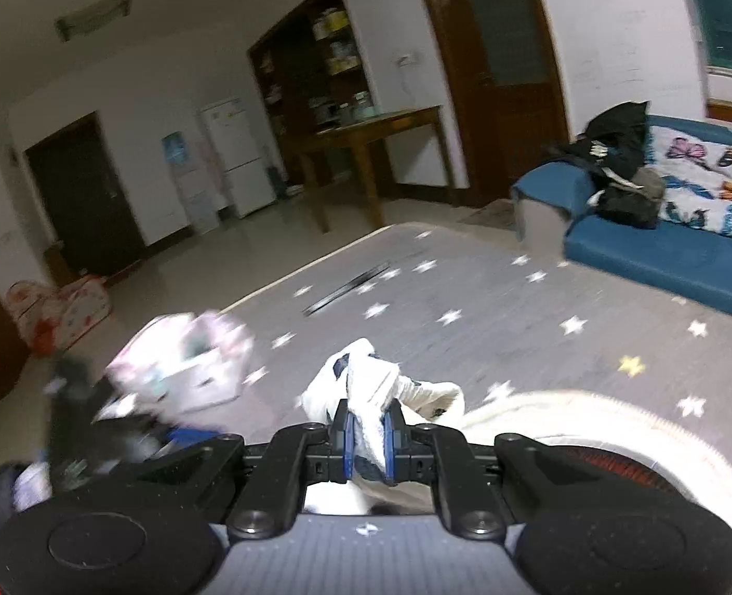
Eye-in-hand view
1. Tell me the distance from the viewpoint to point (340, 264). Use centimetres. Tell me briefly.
Point (340, 264) appears at a camera distance of 63.7 cm.
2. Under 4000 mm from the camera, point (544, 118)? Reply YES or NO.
YES
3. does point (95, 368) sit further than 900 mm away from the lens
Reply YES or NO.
YES
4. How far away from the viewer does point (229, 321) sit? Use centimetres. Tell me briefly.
The range from the camera to point (229, 321) is 44.3 cm.
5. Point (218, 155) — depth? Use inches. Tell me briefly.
The camera sees point (218, 155) at a depth of 157.4 in.
